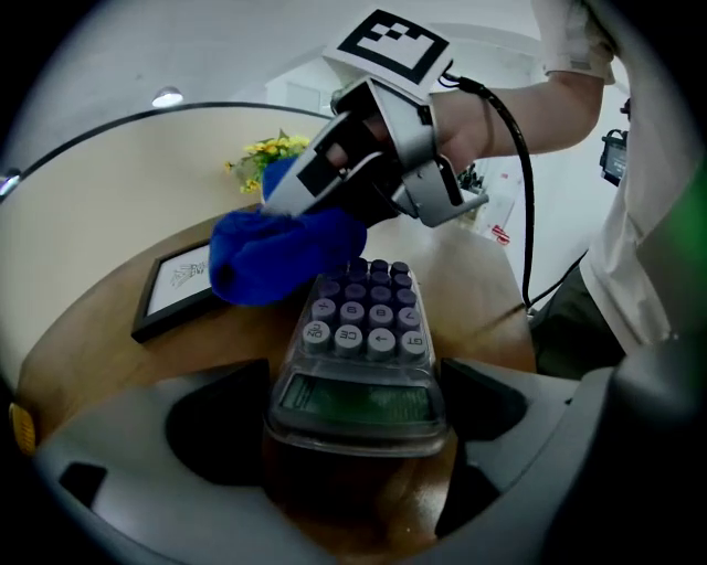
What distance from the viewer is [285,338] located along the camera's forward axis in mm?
122

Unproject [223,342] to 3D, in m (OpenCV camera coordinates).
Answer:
(-0.109, 0.052, 0.110)

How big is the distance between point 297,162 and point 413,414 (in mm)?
164

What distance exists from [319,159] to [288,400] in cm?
13.6

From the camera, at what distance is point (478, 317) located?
0.15m

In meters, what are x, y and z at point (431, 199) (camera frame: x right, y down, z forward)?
(0.055, -0.059, 0.109)

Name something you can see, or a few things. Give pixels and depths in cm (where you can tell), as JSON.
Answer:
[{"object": "calculator", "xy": [359, 363], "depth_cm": 9.0}, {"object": "blue cloth", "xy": [281, 255]}]

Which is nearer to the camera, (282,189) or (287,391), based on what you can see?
(287,391)

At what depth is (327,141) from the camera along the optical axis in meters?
0.08

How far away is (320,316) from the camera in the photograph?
4.45 inches

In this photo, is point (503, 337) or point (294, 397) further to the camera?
point (503, 337)

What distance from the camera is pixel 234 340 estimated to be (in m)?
0.11

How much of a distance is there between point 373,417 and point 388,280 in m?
0.10

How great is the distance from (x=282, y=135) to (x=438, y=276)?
441 millimetres

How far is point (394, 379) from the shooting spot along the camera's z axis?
82 millimetres

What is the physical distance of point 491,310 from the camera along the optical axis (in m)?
0.16

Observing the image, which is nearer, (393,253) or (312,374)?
(312,374)

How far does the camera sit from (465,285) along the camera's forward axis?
0.621ft
